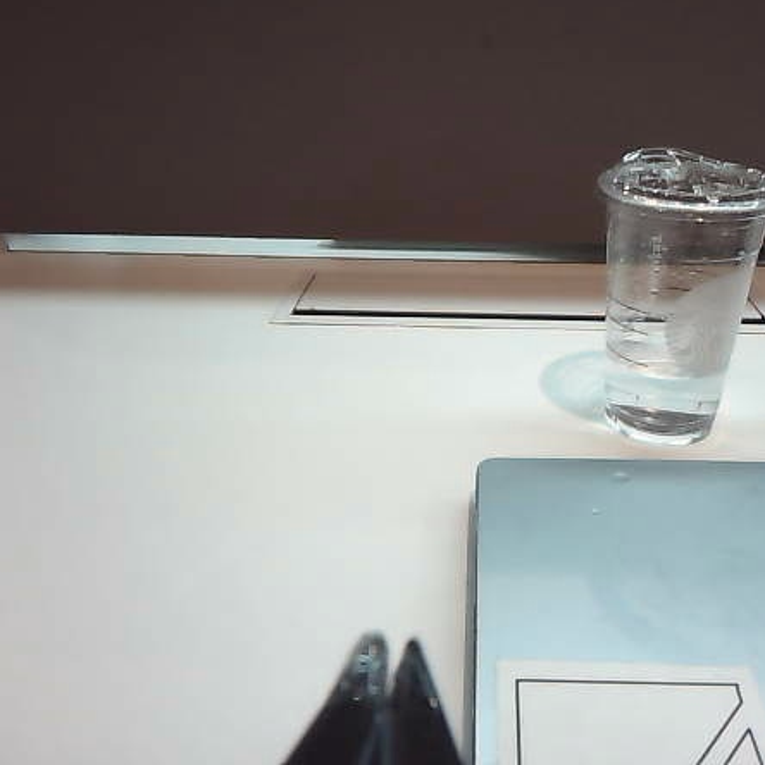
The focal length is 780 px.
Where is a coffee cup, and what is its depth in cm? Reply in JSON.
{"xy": [688, 298], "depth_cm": 40.7}
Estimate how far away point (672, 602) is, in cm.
31.3
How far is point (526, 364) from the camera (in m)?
0.549
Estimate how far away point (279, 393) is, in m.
0.510
